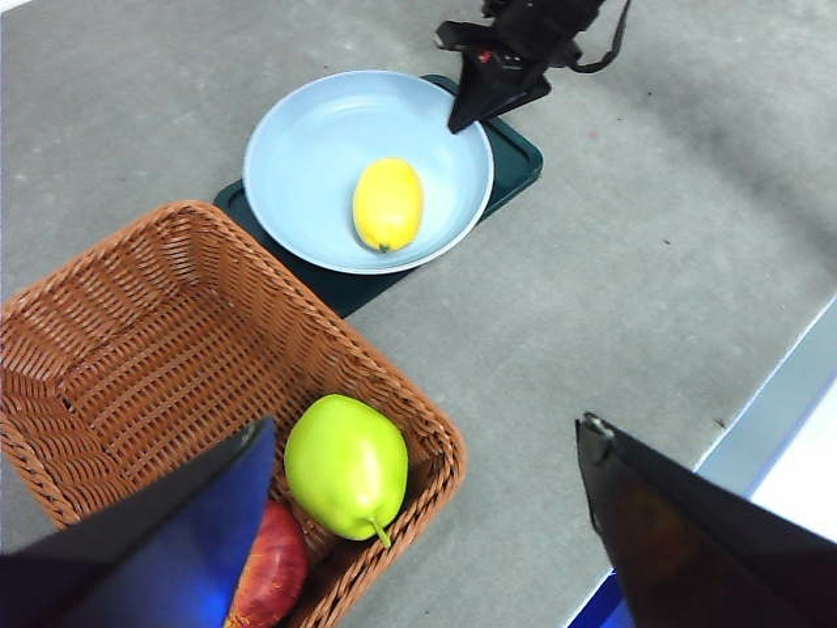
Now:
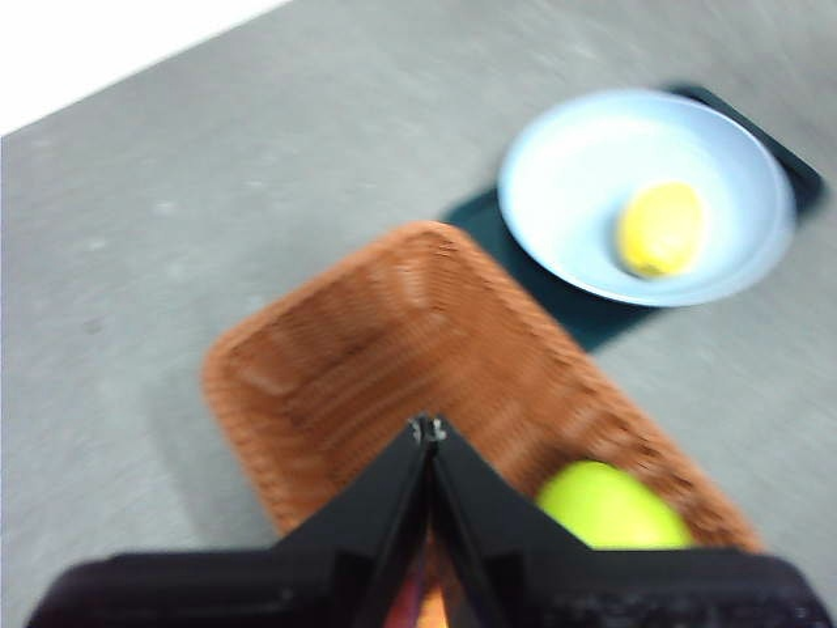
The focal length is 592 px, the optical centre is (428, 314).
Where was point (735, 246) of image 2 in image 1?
[467, 211]
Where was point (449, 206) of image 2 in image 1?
[220, 189]
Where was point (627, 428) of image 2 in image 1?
[365, 364]
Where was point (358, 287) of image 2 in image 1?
[122, 267]
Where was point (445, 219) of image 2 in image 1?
[212, 201]
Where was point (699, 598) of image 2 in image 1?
on the gripper
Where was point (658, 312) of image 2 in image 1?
[409, 271]
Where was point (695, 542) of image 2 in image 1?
[421, 450]
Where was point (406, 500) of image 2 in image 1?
on the gripper
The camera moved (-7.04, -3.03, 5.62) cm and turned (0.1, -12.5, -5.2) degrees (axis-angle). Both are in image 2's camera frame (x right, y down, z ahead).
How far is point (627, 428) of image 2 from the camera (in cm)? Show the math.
Match in image 1: (365, 364)
Lens distortion: small
Corrected for the turn = (365, 364) rotated by (-0.1, 12.5, 5.2) degrees = (490, 365)
Parallax in x = 490 - 627 = -137 px
Pixels from centre = 490 - 428 = 62 px
Depth = (focal length · move right - pixels from centre · move ahead) / parallax = (592 · (-7.04) - 62 · 5.62) / (-137) = (-4167.68 - 348.44) / (-137) = -4516.12 / (-137) = 33.0 cm
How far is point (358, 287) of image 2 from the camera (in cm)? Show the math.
Match in image 1: (122, 267)
Lens distortion: small
Corrected for the turn = (122, 267) rotated by (-0.1, 12.5, 5.2) degrees = (276, 252)
Parallax in x = 276 - 358 = -82 px
Pixels from centre = 276 - 428 = -152 px
Depth = (focal length · move right - pixels from centre · move ahead) / parallax = (592 · (-7.04) - (-152) · 5.62) / (-82) = (-4167.68 - (-854.24)) / (-82) = -3313.44 / (-82) = 40.4 cm
